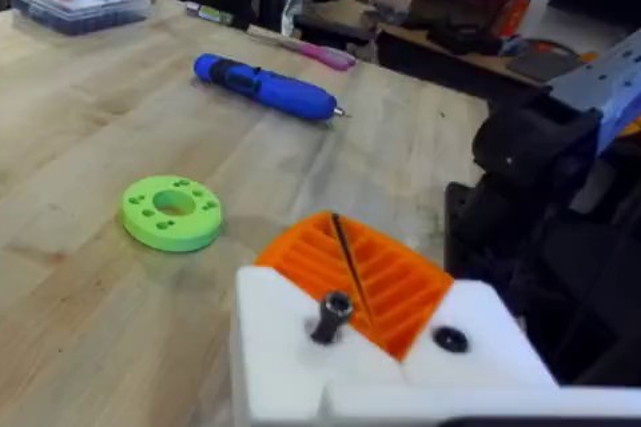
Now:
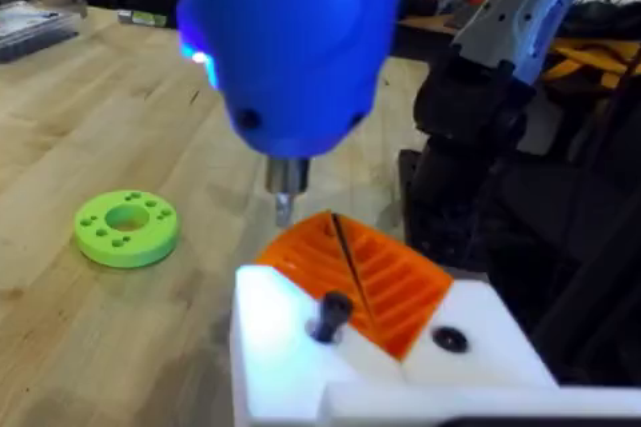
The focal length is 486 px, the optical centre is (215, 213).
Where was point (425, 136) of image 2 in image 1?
[481, 172]
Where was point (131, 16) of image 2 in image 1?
[198, 10]
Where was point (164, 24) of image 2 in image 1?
[229, 22]
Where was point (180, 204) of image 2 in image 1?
[226, 199]
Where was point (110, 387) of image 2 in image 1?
[138, 362]
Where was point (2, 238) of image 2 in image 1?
[51, 202]
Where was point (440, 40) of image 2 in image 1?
[499, 80]
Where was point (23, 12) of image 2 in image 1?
out of view
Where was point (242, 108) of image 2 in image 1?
moved
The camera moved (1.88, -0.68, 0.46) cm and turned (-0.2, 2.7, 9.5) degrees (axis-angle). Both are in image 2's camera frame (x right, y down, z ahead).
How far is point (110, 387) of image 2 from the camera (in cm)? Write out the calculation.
Same point in image 1: (138, 362)
Lens distortion: small
Corrected for the turn = (138, 362) rotated by (0.2, -2.7, -9.5) degrees = (140, 374)
Disparity in x = 140 − 110 = 30 px
Pixels from centre = 140 − 215 = -75 px
Depth = (focal length × move right − pixels from centre × move ahead) ÷ disparity = (486 × 1.88 − (-75) × 0.46) ÷ 30 = (913.68 − (-34.5)) ÷ 30 = 948.18 ÷ 30 = 31.6 cm
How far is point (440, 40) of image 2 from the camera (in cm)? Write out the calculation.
Same point in image 1: (499, 80)
Lens distortion: small
Corrected for the turn = (499, 80) rotated by (0.2, -2.7, -9.5) degrees = (444, 39)
Disparity in x = 444 − 440 = 4 px, too small to triangulate
Depth by eye ≈ 157.2 cm
